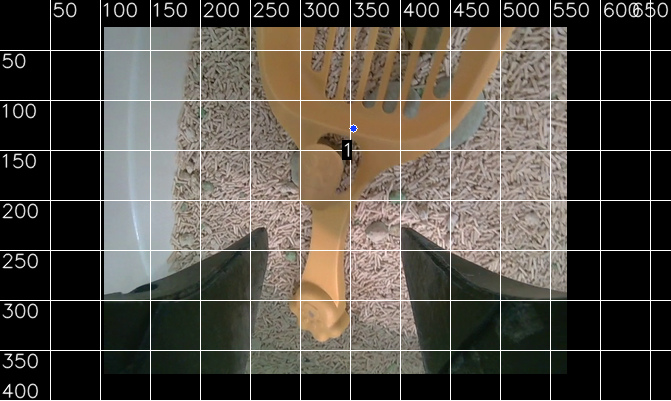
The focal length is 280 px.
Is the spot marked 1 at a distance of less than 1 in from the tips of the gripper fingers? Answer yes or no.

No.

